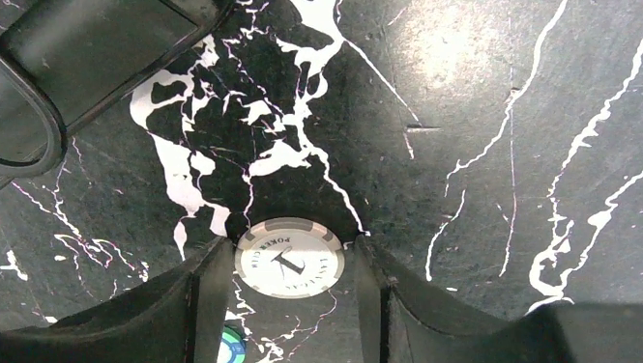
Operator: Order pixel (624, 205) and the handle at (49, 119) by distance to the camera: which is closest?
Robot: The handle at (49, 119).
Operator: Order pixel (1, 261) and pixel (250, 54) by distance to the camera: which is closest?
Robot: Pixel (250, 54).
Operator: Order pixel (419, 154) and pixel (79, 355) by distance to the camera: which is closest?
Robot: Pixel (79, 355).
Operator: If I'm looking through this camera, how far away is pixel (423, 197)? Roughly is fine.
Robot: Approx. 139 mm.
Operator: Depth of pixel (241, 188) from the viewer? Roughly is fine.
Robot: Approx. 135 mm.
